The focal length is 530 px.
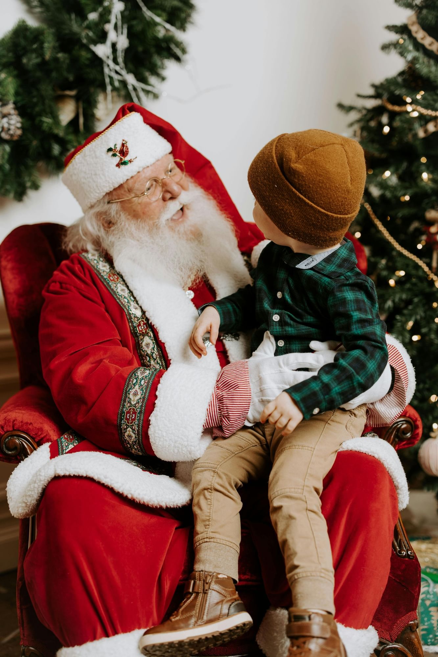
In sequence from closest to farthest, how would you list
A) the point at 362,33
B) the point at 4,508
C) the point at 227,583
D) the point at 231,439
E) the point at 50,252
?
the point at 227,583 → the point at 231,439 → the point at 50,252 → the point at 4,508 → the point at 362,33

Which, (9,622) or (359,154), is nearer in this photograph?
(359,154)

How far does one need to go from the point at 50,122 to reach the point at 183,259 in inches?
33.3

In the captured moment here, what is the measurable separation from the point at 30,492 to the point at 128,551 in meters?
0.31

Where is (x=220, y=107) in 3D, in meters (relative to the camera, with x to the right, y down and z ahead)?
(0.01, -1.19, 2.88)

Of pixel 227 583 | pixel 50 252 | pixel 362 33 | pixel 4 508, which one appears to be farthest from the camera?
pixel 362 33

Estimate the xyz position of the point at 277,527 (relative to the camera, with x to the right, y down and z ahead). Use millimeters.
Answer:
(137, 464, 1247)

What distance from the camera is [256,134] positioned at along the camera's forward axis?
2963mm

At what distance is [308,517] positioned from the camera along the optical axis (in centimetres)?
124

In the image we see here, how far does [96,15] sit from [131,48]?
188mm

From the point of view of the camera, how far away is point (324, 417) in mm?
1408

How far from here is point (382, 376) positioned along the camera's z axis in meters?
1.49

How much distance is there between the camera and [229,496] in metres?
1.36

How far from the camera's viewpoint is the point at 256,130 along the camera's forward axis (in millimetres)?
2963

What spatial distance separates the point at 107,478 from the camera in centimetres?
131

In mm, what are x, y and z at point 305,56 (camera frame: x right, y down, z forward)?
(480, -1520, 2977)

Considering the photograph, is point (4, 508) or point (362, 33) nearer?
point (4, 508)

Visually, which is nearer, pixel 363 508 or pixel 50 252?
pixel 363 508

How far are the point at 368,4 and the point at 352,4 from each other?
107mm

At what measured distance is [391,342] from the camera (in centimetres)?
175

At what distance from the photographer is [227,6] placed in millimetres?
2773

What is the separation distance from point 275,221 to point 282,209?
0.16 ft

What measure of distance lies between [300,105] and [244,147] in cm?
42
